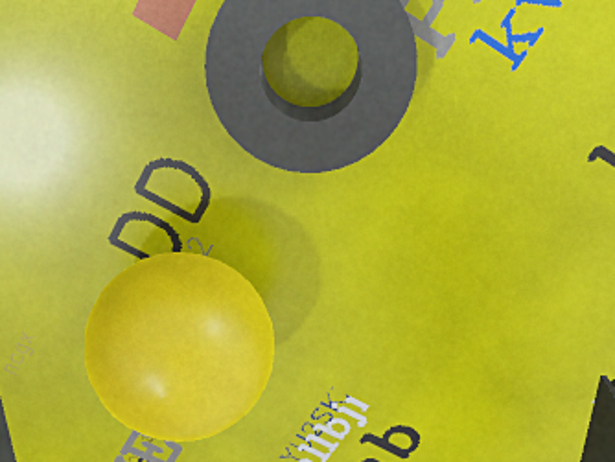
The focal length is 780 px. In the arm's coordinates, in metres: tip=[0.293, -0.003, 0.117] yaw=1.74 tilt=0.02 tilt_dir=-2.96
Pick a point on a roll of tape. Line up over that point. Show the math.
Roll of tape: pixel (334, 120)
Where the gripper would land: (294, 101)
Offset right in the picture ≈ 0.013 m
Offset up in the picture ≈ -0.002 m
Picture right, in the arm's axes = (cos(yaw), sin(yaw)) = (cos(1.74), sin(1.74)) = (-0.168, 0.986)
Picture up, in the arm's axes = (-sin(yaw), cos(yaw)) = (-0.986, -0.168)
Move = offset right × picture right + offset up × picture up = 0.013 × (-0.168, 0.986) + (-0.002) × (-0.986, -0.168) = (0.000, 0.013) m
Goal = tip + move = (0.293, -0.003) + (0.000, 0.013) = (0.293, 0.010) m
Distance to move = √(0.000² + 0.013²) = 0.013 m
Lined up before moving (within 0.02 m)? 0.013 < 0.02, so yes
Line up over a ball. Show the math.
Ball: pixel (179, 346)
Where the gripper would land: (294, 101)
Offset right in the picture ≈ -0.037 m
Offset up in the picture ≈ -0.061 m
Picture right, in the arm's axes = (cos(yaw), sin(yaw)) = (cos(1.74), sin(1.74)) = (-0.168, 0.986)
Picture up, in the arm's axes = (-sin(yaw), cos(yaw)) = (-0.986, -0.168)
Move = offset right × picture right + offset up × picture up = -0.037 × (-0.168, 0.986) + (-0.061) × (-0.986, -0.168) = (0.066, -0.026) m
Goal = tip + move = (0.293, -0.003) + (0.066, -0.026) = (0.359, -0.029) m
Distance to move = √(0.066² + (-0.026)²) = 0.071 m
Lined up before moving (within 0.02 m)? 0.071 ≥ 0.02, so no
